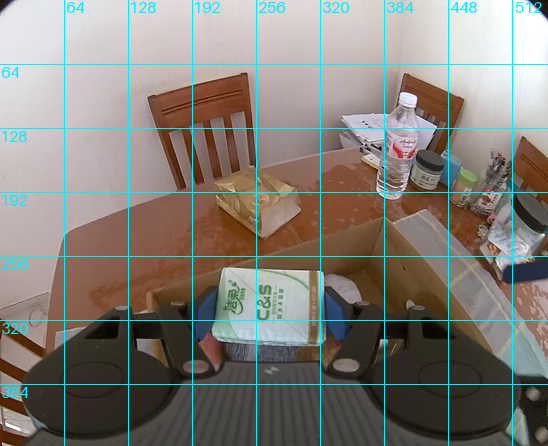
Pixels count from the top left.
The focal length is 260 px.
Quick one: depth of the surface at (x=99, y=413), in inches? 1.4 inches.
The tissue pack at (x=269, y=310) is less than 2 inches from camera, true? no
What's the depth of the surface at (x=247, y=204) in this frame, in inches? I'd say 15.7 inches.
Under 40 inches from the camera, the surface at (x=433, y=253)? yes
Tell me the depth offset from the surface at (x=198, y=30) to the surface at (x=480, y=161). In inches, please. By about 6.1 inches.
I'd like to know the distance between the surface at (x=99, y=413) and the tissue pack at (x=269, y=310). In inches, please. Best guess: 3.9 inches.
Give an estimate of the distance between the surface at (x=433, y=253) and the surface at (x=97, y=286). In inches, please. Around 22.7 inches, point to point.
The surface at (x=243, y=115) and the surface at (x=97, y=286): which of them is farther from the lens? The surface at (x=243, y=115) is more distant.
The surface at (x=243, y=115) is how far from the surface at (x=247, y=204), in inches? They're about 26.8 inches apart.
